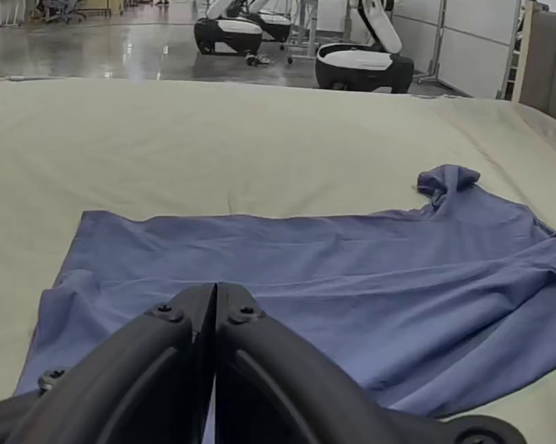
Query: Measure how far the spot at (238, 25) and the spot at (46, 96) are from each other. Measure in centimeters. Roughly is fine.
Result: 324 centimeters
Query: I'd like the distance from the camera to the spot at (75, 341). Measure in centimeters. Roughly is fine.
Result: 28 centimeters
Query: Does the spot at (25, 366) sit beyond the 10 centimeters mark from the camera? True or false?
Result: true
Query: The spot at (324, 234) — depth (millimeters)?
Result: 465 millimeters
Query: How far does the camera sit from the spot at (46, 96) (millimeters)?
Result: 797 millimeters
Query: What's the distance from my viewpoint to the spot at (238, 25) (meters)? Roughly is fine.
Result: 3.55 meters
